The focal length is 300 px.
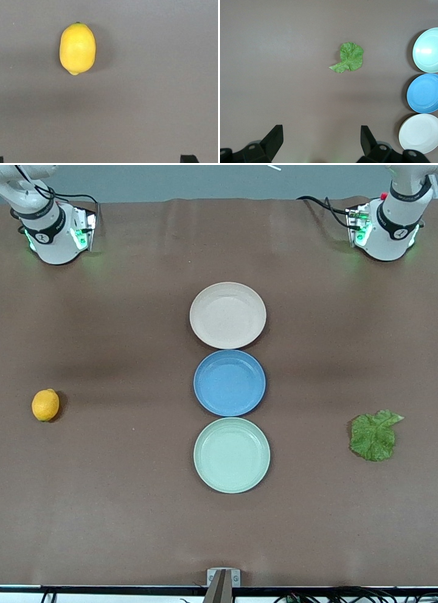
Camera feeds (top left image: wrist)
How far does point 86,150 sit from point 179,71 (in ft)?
0.780

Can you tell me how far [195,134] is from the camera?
583 millimetres

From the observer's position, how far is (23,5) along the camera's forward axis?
532mm

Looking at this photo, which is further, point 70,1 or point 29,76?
point 29,76

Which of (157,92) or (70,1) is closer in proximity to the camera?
(70,1)

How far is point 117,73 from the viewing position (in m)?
0.558

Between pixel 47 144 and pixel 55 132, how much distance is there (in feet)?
0.102

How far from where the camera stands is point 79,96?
571 millimetres

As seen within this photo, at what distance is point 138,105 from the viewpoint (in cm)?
57.2

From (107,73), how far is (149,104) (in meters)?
0.100

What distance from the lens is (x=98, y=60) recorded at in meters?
0.553

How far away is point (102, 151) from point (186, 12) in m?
0.310

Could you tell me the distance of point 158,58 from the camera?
548 millimetres

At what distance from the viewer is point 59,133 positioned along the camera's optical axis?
0.590m

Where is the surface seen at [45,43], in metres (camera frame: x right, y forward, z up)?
(-0.118, 0.548, 0.071)

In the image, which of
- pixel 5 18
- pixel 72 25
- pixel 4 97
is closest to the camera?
pixel 72 25

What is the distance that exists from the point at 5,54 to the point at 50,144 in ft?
0.642

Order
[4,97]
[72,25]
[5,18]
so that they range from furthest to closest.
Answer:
1. [4,97]
2. [5,18]
3. [72,25]

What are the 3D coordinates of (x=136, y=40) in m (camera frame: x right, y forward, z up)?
(0.051, 0.541, 0.076)

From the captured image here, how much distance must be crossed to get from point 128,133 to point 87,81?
12.8 cm

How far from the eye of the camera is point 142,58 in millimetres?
549

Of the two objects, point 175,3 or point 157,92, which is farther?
point 157,92

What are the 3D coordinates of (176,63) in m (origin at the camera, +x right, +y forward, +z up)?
(0.124, 0.549, 0.034)
